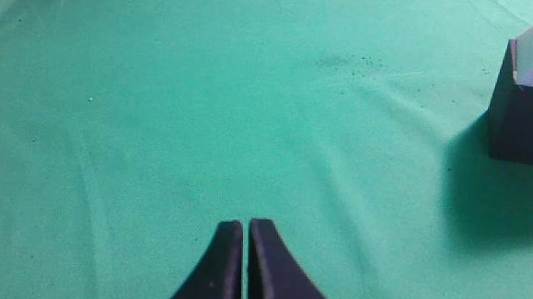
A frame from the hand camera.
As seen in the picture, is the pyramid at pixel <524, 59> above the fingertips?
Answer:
Yes.
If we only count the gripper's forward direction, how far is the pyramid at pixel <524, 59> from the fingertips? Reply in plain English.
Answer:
The forward offset of the pyramid at pixel <524, 59> from the gripper's fingertips along the gripper's pointing direction is 19.8 cm.
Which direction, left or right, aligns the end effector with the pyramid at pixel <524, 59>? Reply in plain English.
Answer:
Relative to the gripper, the pyramid at pixel <524, 59> is on the right.
